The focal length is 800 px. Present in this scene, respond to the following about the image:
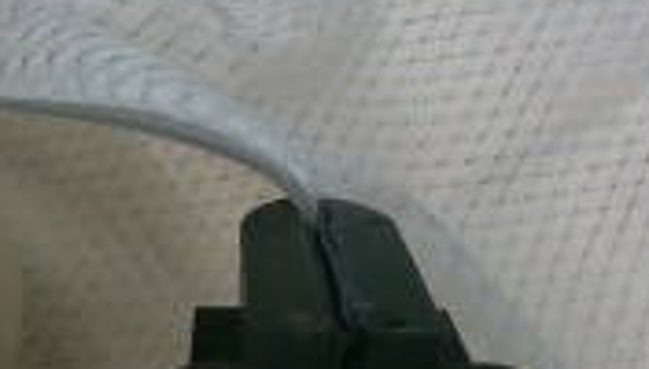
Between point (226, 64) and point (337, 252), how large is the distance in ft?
0.431

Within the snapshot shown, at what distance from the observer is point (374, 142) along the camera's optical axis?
0.214 m

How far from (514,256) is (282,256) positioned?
12.9cm

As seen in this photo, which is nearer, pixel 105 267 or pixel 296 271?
pixel 296 271

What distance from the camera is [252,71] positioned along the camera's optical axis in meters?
0.217

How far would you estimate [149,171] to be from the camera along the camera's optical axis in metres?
0.202

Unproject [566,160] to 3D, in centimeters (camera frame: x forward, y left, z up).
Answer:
(21.9, -6.3, 0.6)

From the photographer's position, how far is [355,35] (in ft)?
0.729

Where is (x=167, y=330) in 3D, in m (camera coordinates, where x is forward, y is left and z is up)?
(0.189, 0.038, -0.035)

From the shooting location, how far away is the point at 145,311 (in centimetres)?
19.0

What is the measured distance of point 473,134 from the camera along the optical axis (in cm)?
21.7

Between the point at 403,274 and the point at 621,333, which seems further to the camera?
the point at 621,333

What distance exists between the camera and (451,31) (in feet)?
0.737

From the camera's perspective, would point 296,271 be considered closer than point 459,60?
Yes

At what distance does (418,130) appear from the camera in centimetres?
21.6

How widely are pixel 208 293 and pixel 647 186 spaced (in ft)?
0.388
